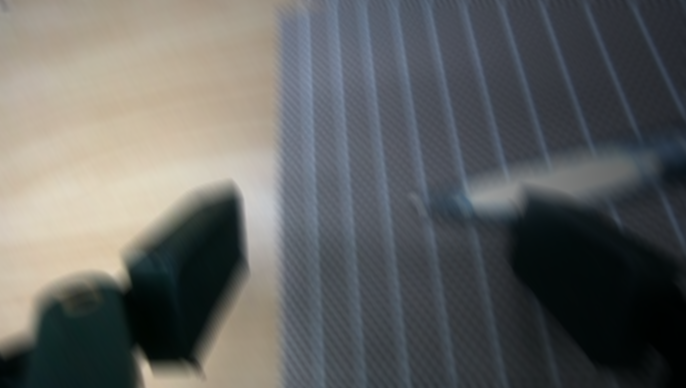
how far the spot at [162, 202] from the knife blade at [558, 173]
About 14.1 centimetres.

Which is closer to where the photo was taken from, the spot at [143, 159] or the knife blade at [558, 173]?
The knife blade at [558, 173].

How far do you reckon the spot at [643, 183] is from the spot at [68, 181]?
About 21.9 centimetres.

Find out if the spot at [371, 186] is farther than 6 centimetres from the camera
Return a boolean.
True

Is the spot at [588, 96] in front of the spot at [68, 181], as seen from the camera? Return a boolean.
True

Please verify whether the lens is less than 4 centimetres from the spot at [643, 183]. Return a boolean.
False

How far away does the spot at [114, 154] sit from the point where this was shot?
About 15.8 centimetres.

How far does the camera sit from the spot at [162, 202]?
About 14.2 centimetres.

